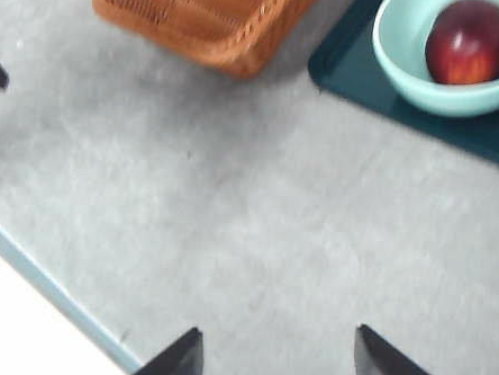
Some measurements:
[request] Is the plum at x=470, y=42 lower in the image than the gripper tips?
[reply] no
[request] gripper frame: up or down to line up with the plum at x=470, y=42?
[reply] up
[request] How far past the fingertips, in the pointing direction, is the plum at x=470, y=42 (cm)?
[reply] approximately 24.1 cm
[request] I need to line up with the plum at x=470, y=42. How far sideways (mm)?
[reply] 124 mm to the right
